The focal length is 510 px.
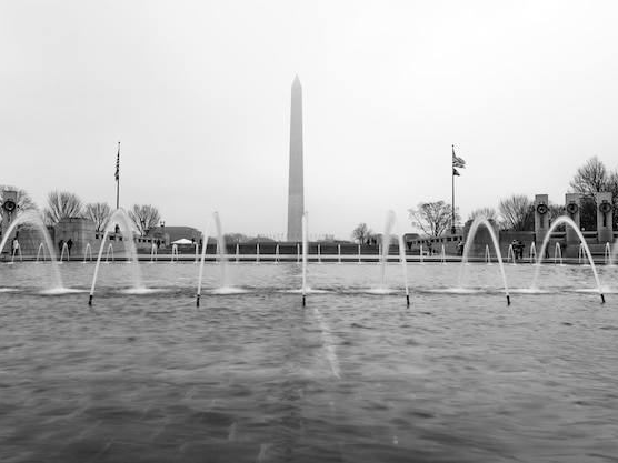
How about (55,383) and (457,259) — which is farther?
(457,259)

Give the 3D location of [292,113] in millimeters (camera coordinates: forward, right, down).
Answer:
(46161, -1449, -10579)

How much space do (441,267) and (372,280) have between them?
13.1m

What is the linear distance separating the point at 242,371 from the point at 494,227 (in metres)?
44.2

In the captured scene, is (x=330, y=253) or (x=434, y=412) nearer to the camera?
(x=434, y=412)

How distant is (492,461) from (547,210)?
4728 centimetres

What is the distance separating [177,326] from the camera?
760 centimetres

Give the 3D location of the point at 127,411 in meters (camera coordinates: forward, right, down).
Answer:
(3.72, -1.31, 1.30)

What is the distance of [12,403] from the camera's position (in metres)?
3.88

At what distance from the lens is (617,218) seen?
64231 millimetres

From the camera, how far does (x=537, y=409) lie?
3793 millimetres

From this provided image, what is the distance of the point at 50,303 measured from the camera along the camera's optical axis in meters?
10.5

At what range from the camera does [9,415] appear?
3610mm

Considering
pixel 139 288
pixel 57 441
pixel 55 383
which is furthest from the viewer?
pixel 139 288

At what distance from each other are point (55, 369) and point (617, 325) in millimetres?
7737

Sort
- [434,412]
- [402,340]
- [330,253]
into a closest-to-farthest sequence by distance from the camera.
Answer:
[434,412], [402,340], [330,253]

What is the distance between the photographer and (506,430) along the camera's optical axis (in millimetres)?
3362

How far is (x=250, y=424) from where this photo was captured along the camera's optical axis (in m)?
3.44

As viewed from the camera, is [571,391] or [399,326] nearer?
[571,391]

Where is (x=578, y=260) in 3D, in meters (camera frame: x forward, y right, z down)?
(37.02, 19.44, 2.09)

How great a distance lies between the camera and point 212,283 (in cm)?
1605

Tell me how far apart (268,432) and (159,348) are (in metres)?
3.10

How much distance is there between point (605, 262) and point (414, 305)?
29422mm
